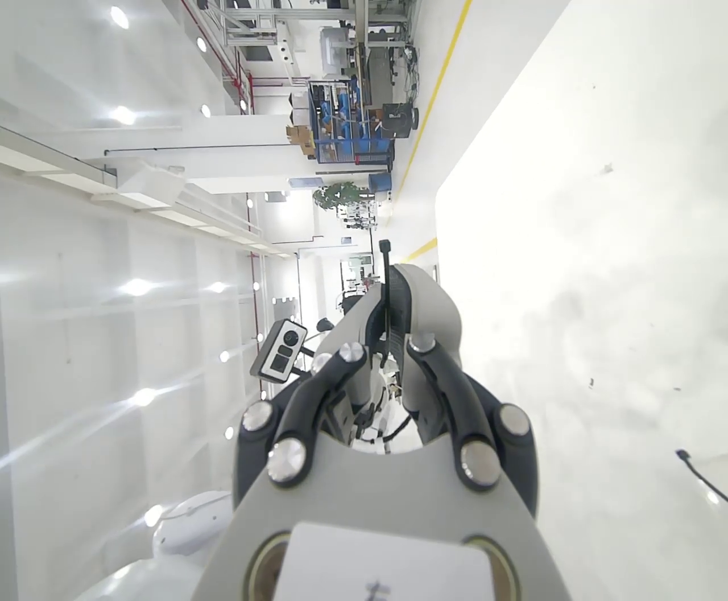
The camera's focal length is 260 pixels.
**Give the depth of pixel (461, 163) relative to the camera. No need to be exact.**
Looks like 0.5 meters.

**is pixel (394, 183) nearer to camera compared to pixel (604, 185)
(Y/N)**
N

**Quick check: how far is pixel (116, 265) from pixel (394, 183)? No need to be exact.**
Just about 4.8 meters.

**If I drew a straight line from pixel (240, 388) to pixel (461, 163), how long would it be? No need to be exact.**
Roughly 7.0 meters.

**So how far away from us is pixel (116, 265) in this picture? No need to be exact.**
Maybe 4.0 meters.

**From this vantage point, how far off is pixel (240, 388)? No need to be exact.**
That's 5.9 meters.

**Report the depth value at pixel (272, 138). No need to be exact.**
Maybe 4.7 meters.

